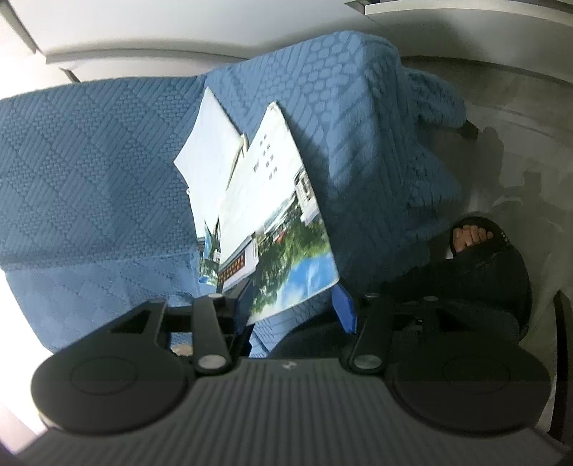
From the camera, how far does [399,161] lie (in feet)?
0.729

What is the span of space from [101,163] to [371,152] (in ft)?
1.486

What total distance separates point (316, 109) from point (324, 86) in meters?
0.021

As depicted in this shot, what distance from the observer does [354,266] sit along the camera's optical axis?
225 millimetres

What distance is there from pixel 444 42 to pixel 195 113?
44.9cm

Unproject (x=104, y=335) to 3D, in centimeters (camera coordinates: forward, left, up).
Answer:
(5.5, 5.1, -3.1)

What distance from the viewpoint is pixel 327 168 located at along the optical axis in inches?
7.89

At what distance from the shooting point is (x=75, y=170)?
14.17 inches

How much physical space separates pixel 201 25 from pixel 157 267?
0.514 m

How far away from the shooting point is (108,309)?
53.3cm

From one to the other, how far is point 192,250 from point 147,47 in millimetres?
445

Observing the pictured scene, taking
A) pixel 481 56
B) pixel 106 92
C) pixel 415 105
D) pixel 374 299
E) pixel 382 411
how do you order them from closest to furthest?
pixel 382 411 < pixel 374 299 < pixel 415 105 < pixel 481 56 < pixel 106 92

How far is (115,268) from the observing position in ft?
1.637

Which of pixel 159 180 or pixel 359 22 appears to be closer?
pixel 359 22

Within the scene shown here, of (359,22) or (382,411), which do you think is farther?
(359,22)

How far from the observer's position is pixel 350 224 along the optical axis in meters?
0.203

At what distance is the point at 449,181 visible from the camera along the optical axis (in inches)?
11.28

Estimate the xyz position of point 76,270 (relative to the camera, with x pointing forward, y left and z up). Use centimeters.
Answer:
(44.5, 47.9, -10.8)

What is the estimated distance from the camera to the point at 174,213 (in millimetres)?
500

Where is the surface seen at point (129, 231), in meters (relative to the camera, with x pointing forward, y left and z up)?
(0.459, 0.321, -0.019)

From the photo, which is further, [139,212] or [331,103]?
[139,212]

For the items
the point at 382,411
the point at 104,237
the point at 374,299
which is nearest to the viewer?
the point at 382,411

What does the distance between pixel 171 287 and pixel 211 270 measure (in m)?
0.227
